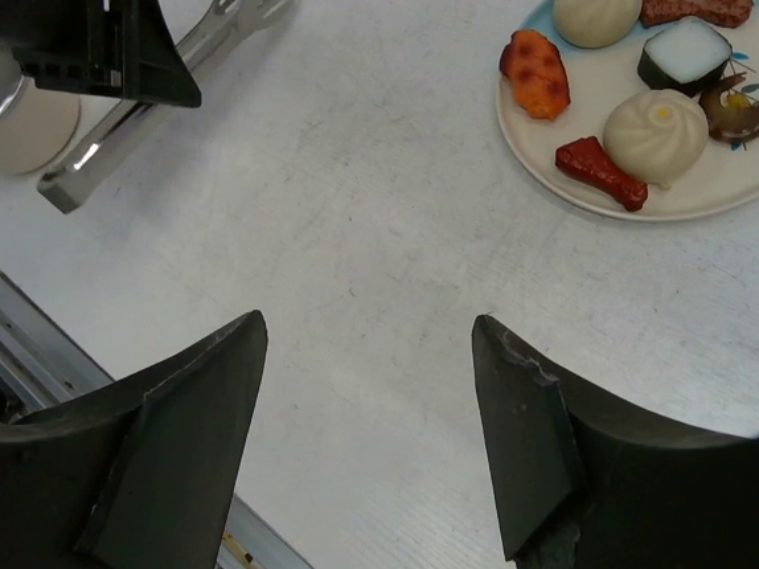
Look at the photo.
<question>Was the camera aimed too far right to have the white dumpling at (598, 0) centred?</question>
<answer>no</answer>
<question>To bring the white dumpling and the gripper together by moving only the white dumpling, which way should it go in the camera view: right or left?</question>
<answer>left</answer>
